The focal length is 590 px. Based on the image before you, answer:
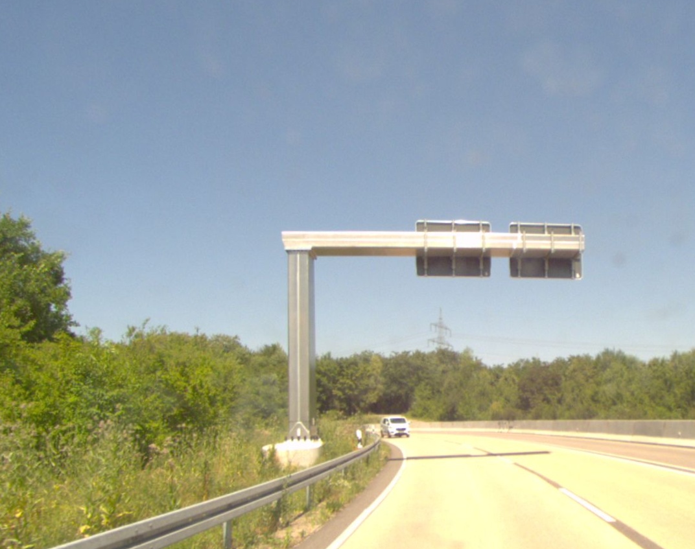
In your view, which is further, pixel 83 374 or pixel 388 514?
pixel 83 374

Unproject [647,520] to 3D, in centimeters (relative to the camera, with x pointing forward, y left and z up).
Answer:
(757, -444, -353)

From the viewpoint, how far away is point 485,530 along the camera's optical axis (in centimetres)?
786

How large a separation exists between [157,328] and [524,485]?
15058mm

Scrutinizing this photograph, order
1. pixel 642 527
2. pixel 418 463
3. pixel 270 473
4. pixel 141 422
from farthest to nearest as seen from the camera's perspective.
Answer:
1. pixel 418 463
2. pixel 141 422
3. pixel 270 473
4. pixel 642 527

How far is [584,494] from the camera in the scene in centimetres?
1062

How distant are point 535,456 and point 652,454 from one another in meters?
4.51

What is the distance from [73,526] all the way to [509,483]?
9.23m

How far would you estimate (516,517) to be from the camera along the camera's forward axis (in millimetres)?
8771

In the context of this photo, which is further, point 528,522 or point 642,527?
point 528,522

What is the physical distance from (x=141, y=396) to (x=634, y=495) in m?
15.7

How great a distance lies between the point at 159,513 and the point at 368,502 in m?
4.19

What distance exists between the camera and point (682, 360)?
2712 inches

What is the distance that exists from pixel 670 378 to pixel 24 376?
71001mm

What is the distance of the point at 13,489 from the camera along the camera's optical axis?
7884mm

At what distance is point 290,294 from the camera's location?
68.9 feet

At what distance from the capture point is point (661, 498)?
9.52 meters

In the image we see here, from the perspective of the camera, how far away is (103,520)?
7787 mm

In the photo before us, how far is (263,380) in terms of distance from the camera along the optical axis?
4726 centimetres

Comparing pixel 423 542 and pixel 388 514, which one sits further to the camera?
pixel 388 514

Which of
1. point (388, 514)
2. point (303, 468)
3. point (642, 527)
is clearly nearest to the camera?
point (642, 527)

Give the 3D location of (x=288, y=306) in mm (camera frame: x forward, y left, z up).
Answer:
(20914, 1764, -1105)

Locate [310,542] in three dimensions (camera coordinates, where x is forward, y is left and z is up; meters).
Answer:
(8.21, 0.56, -3.77)
